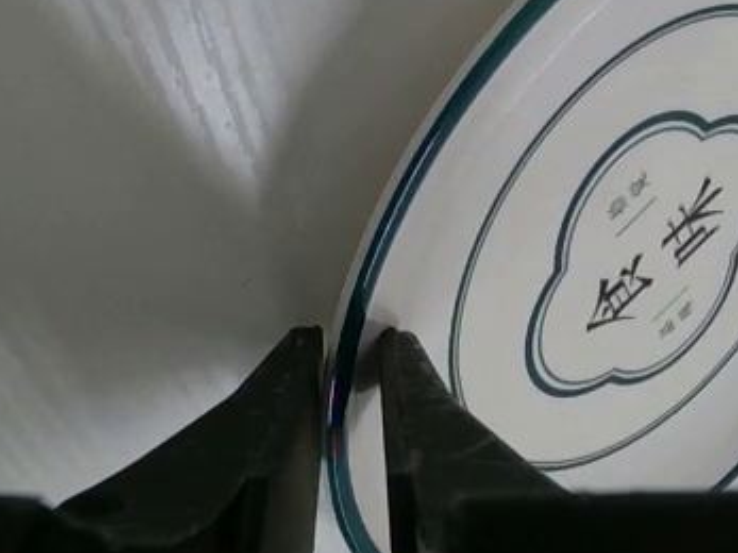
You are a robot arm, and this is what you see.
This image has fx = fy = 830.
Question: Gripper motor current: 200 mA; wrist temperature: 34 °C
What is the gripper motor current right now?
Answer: The gripper motor current is 200 mA.

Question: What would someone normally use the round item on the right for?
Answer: Serving or holding food

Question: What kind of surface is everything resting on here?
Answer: It rests on a pale, whitish surface with a slight sheen and faint streaks.

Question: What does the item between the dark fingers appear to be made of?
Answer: It looks like it is made of a glossy white material, such as ceramic or melamine.

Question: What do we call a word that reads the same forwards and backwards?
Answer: A word that reads the same in both directions is called a palindrome.

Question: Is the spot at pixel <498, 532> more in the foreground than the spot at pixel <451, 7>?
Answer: Yes

